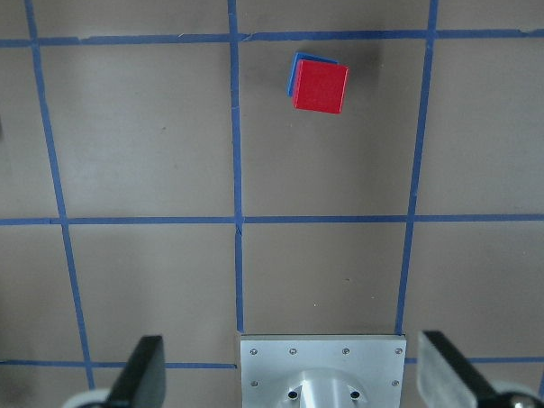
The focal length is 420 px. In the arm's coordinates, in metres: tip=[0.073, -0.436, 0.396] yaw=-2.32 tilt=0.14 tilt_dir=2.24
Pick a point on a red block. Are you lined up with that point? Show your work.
Red block: pixel (321, 81)
Going straight down, the gripper lands at: (273, 160)
Error right in the picture: about 0.047 m
Error up in the picture: about 0.099 m
Picture right, in the arm's axes = (cos(yaw), sin(yaw)) = (cos(-2.32), sin(-2.32)) = (-0.681, -0.732)
Picture up, in the arm's axes = (-sin(yaw), cos(yaw)) = (0.732, -0.681)
Move = error right * picture right + error up * picture up = 0.047 * (-0.681, -0.732) + 0.099 * (0.732, -0.681) = (0.040, -0.102) m
Target = tip + move = (0.073, -0.436) + (0.040, -0.102) = (0.113, -0.538) m
Length of the move = sqrt(0.040^2 + (-0.102)^2) = 0.110 m
Lined up (within 0.02 m)? 0.110 >= 0.02, so no
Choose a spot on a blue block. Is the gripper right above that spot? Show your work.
Blue block: pixel (301, 56)
Going straight down, the gripper lands at: (273, 160)
Error right in the picture: about 0.031 m
Error up in the picture: about 0.127 m
Picture right, in the arm's axes = (cos(yaw), sin(yaw)) = (cos(-2.32), sin(-2.32)) = (-0.681, -0.732)
Picture up, in the arm's axes = (-sin(yaw), cos(yaw)) = (0.732, -0.681)
Move = error right * picture right + error up * picture up = 0.031 * (-0.681, -0.732) + 0.127 * (0.732, -0.681) = (0.072, -0.109) m
Target = tip + move = (0.073, -0.436) + (0.072, -0.109) = (0.145, -0.545) m
Length of the move = sqrt(0.072^2 + (-0.109)^2) = 0.131 m
Lined up (within 0.02 m)? 0.131 >= 0.02, so no
